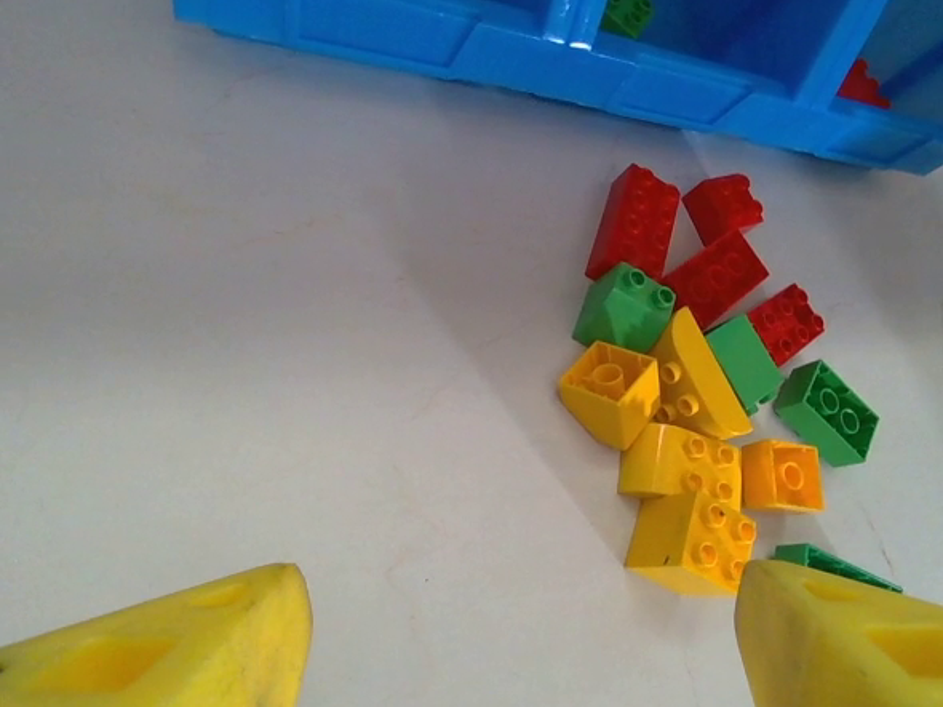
<question>If you number the objects in this photo along a horizontal line so that the green brick at (815, 402) gets a smaller number than the yellow brick at (668, 461), do you start counting from the left or right?</question>
<answer>right</answer>
<question>To push the green brick at (815, 402) away from the yellow brick at (668, 461), should I put my hand on the left or right side of the green brick at (815, 402), as seen from the camera?</question>
<answer>left</answer>
